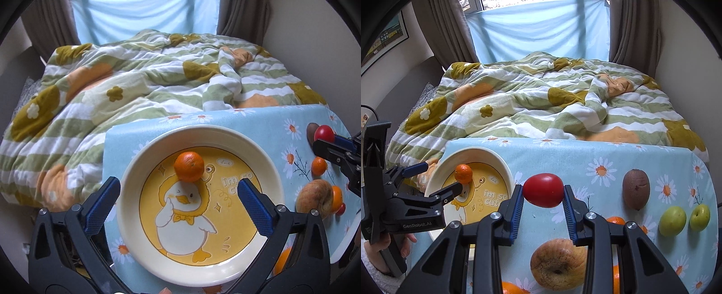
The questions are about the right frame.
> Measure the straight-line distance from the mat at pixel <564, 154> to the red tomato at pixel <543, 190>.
15.1 cm.
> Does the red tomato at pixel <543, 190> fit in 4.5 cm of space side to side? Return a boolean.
True
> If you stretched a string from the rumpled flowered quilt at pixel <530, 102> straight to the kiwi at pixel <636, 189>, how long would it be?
56.1 cm.
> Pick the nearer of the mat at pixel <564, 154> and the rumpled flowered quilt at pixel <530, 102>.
The mat.
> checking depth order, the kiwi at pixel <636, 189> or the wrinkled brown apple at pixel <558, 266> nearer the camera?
The wrinkled brown apple.
